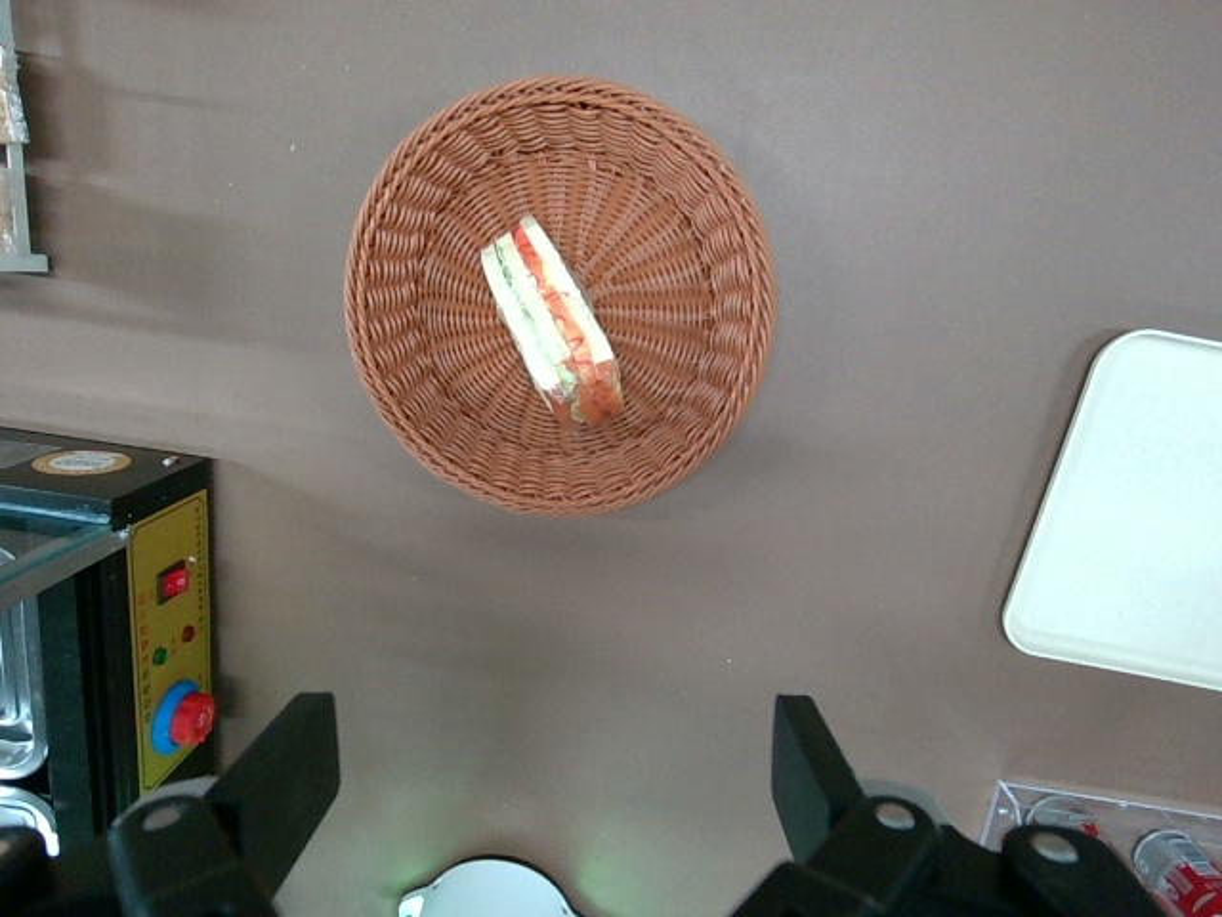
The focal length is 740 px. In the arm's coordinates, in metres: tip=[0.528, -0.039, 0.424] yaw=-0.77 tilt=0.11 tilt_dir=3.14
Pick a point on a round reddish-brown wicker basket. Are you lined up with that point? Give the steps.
Round reddish-brown wicker basket: pixel (409, 209)
Spot straight below the gripper: (637, 408)
Offset right in the picture ≈ -0.156 m
Offset up in the picture ≈ 0.144 m
Picture right, in the arm's axes = (cos(yaw), sin(yaw)) = (cos(-0.77), sin(-0.77)) = (0.718, -0.696)
Picture up, in the arm's axes = (-sin(yaw), cos(yaw)) = (0.696, 0.718)
Move = offset right × picture right + offset up × picture up = -0.156 × (0.718, -0.696) + 0.144 × (0.696, 0.718) = (-0.012, 0.212) m
Target = tip + move = (0.528, -0.039) + (-0.012, 0.212) = (0.516, 0.173) m
Length of the move = √((-0.012)² + 0.212²) = 0.212 m
Lined up (within 0.02 m)? 0.212 ≥ 0.02, so no
